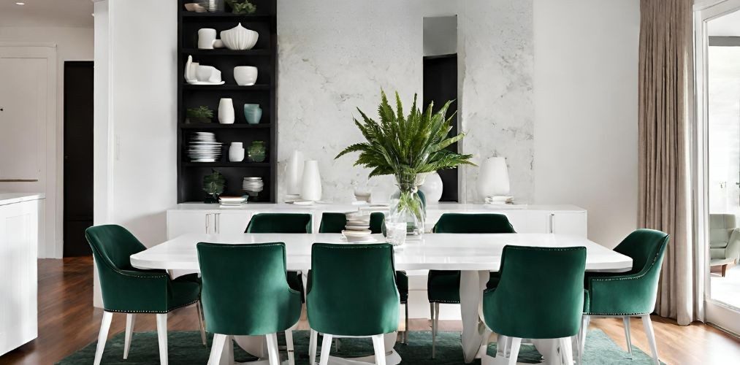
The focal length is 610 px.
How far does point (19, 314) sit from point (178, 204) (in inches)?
73.4

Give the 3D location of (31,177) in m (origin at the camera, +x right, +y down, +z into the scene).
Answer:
(-4.16, -0.07, 7.52)

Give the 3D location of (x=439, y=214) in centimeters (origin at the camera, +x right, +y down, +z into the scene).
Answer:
(57, 26, 506)

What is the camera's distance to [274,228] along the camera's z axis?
4.29 metres

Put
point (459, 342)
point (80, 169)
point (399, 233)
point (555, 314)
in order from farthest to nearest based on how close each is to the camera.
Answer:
point (80, 169) → point (459, 342) → point (399, 233) → point (555, 314)

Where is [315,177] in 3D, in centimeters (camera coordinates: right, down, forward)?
(-48, -4, 533)

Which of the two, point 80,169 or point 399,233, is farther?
point 80,169

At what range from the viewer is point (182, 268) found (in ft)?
9.30

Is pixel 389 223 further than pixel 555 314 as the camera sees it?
Yes

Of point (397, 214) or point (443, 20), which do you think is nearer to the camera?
point (397, 214)

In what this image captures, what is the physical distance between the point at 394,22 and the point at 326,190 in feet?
5.44

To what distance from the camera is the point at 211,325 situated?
2.79 metres

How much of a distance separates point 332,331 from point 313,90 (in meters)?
3.30

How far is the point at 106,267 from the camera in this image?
10.3ft

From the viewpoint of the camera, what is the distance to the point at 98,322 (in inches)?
176

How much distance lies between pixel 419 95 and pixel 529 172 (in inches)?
47.9

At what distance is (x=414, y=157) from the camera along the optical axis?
10.8ft

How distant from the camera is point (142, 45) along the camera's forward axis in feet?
16.8

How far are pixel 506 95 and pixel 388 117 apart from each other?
2.62 meters

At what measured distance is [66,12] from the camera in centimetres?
682

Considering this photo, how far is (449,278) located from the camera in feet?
12.5

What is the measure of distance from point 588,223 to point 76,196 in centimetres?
602

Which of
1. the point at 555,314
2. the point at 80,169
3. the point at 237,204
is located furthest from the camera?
the point at 80,169
